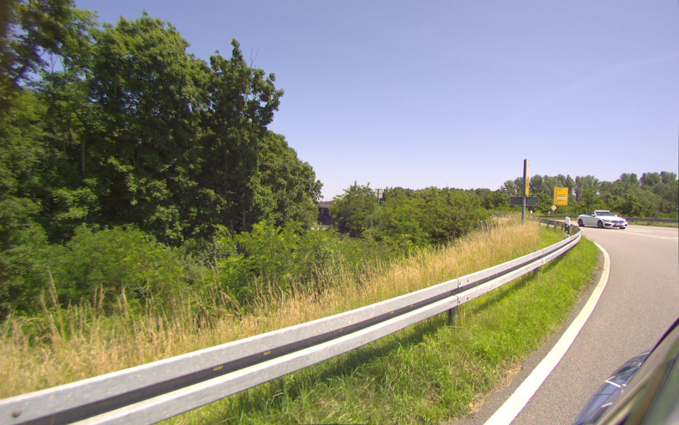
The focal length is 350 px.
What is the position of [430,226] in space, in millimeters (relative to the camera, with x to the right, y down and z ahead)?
(6951, 1295, 25537)

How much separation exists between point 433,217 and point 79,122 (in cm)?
2449

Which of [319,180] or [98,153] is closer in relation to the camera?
[98,153]

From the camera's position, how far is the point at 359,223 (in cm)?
5886

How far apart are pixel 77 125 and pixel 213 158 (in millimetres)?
9084

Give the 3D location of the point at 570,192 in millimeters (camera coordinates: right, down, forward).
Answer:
(32952, -2172, 49086)

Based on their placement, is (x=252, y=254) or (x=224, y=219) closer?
(x=252, y=254)

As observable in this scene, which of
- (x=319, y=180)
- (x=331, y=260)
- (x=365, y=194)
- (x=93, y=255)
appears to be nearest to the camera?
(x=331, y=260)

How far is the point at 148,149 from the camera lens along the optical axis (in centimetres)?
2447

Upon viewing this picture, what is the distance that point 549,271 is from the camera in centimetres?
820

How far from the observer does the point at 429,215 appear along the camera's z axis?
23.7 meters

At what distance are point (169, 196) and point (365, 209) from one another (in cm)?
4370

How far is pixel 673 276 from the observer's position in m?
8.00

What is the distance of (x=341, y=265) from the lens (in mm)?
9057

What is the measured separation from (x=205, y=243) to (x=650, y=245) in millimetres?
32301

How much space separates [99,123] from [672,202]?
225ft

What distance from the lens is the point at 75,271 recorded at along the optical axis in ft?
56.6

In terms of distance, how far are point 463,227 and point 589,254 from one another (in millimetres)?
12522

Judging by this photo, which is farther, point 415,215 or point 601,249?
point 415,215

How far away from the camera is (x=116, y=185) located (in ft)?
80.0

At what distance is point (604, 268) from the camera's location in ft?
29.8

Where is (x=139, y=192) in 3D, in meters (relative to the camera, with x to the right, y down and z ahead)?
(-13.96, -1.11, 25.06)

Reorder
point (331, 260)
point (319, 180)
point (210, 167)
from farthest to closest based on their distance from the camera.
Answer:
point (319, 180) > point (210, 167) > point (331, 260)
